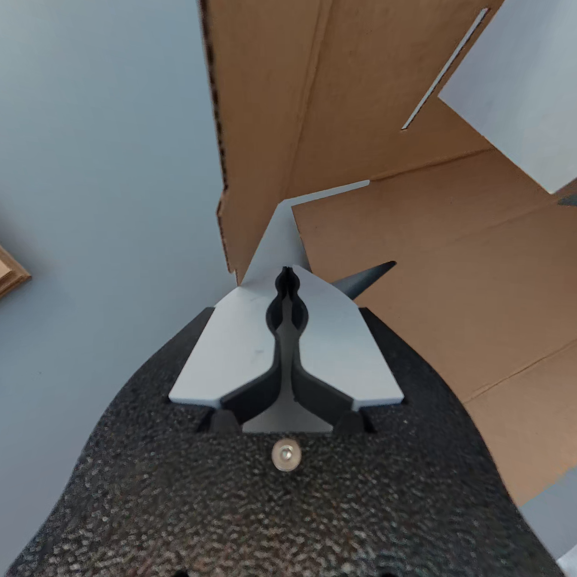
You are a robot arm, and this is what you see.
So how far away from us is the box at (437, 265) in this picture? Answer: roughly 6.2 in
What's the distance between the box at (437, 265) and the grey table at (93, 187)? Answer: roughly 8.0 in
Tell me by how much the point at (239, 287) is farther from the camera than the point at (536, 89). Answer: roughly 1.8 in
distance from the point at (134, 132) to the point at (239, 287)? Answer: roughly 4.1 in
